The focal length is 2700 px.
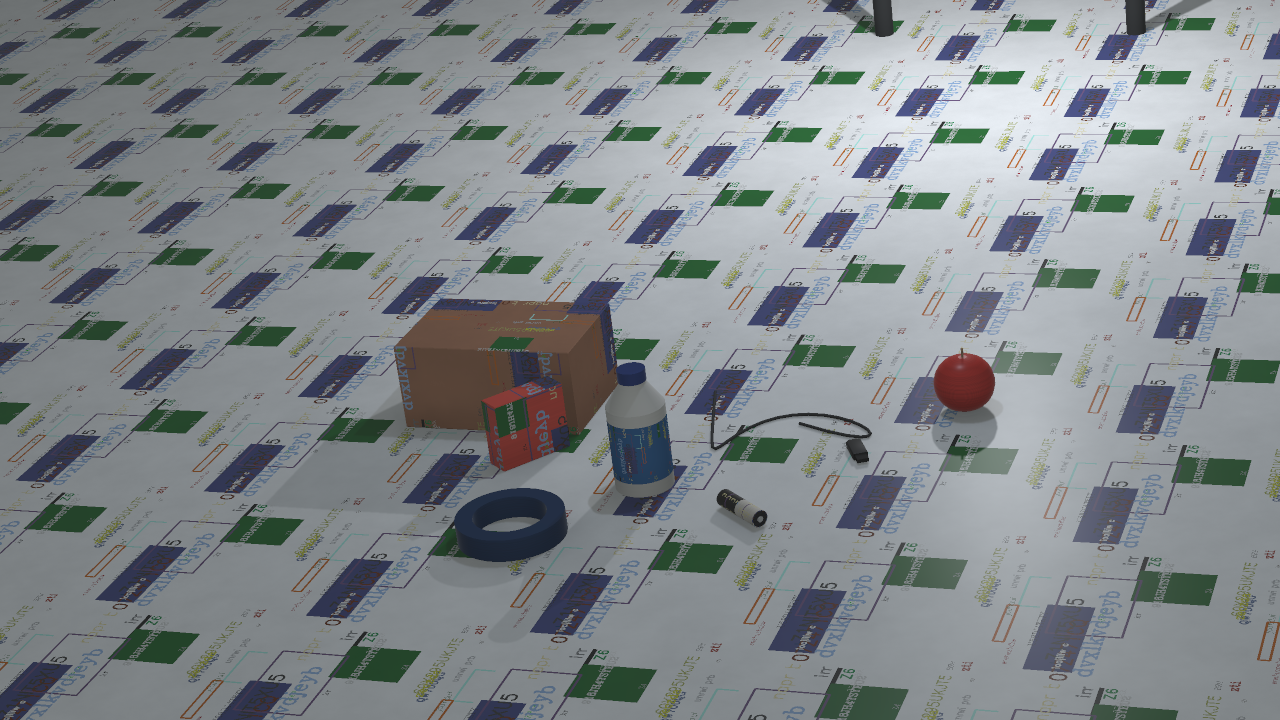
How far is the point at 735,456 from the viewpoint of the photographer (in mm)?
2837

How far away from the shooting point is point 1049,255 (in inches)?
127.25

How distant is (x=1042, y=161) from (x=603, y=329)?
2.656 feet

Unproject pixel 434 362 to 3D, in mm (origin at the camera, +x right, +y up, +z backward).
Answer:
(-224, -3, -2949)

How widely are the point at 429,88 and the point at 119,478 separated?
4.215ft

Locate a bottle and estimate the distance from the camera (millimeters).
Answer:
[638, 435], 2747 millimeters

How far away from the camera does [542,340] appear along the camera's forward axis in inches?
115.21

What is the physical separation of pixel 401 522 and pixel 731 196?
915 mm

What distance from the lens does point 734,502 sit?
8.880ft

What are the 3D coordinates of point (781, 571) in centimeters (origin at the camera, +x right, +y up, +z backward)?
(13.6, -20.4, -260.0)

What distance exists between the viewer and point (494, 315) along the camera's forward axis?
3.005m

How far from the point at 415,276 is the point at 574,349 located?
1.811 ft

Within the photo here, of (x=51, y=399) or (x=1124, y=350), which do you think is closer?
(x=1124, y=350)

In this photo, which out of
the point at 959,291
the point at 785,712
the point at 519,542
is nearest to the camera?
the point at 785,712

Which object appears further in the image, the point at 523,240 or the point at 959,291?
the point at 523,240

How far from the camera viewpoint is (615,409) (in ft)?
9.016

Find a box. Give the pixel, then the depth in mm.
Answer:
[525,423], 2864 mm

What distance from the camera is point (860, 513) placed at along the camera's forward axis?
2.689 meters

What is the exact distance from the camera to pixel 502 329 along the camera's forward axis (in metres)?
2.967
